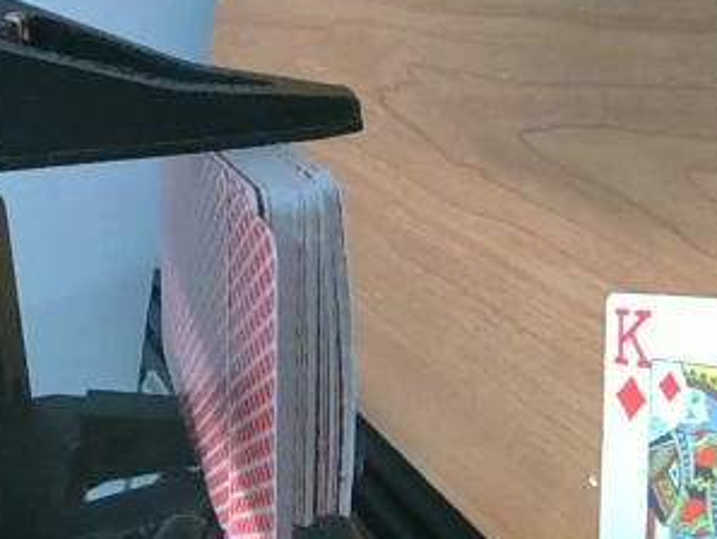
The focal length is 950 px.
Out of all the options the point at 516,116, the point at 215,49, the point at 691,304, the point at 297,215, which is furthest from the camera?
the point at 215,49

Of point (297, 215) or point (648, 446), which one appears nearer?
point (297, 215)

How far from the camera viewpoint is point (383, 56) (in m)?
0.361

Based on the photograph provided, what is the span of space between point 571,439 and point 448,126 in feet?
0.371

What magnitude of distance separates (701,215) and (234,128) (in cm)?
13.1

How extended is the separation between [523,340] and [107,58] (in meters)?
0.162

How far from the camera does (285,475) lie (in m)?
0.133

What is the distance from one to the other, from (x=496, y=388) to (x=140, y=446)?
131 millimetres

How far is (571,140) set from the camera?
0.272m

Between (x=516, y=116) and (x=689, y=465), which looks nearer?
(x=689, y=465)

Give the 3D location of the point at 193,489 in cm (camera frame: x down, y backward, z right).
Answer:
(4.1, -17.6, -3.1)

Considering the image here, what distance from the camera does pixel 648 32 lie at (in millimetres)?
249

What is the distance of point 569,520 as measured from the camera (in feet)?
0.891

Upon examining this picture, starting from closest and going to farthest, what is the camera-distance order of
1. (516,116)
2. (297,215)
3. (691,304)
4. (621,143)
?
(297,215) → (691,304) → (621,143) → (516,116)

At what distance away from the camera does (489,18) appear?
0.306 meters

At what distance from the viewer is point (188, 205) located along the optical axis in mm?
176

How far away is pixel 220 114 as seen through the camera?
0.150 meters

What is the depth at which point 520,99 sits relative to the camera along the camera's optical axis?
29.1cm

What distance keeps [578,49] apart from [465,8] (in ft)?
0.192

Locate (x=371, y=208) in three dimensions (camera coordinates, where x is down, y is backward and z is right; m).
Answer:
(-0.024, -0.366, 0.004)

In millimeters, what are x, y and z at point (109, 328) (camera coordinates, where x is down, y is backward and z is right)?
(38, -601, -162)

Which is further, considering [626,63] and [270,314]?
[626,63]

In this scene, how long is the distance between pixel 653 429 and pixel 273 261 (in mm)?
152
